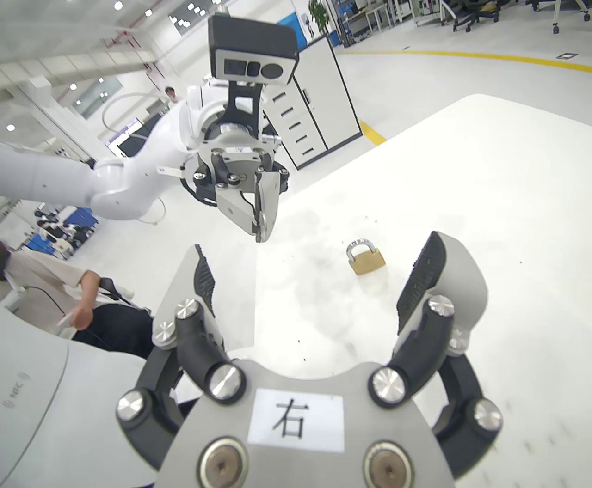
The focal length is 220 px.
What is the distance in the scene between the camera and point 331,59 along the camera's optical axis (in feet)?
5.462

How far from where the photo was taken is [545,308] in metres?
0.191

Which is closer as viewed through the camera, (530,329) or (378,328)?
(530,329)

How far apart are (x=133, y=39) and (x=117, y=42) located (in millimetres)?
381

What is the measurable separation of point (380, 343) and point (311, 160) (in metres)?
2.201

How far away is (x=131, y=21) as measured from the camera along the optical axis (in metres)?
4.580

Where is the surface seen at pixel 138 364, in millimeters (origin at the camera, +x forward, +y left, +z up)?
(352, 281, -228)

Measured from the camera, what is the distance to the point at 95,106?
4793 mm

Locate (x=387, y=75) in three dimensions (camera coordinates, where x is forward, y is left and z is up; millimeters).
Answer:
(3232, -1278, 2349)

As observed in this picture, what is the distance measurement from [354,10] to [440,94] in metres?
4.637

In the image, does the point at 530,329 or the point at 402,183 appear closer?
the point at 530,329

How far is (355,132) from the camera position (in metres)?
2.136

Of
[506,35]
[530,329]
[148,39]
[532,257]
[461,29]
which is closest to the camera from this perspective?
[530,329]

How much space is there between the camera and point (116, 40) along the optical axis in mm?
4708

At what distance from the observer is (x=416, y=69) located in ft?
9.278

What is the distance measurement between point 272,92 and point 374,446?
2032 millimetres

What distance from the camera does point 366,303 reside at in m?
0.289

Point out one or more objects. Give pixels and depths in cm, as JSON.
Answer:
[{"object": "padlock", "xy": [365, 259], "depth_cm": 30.6}]
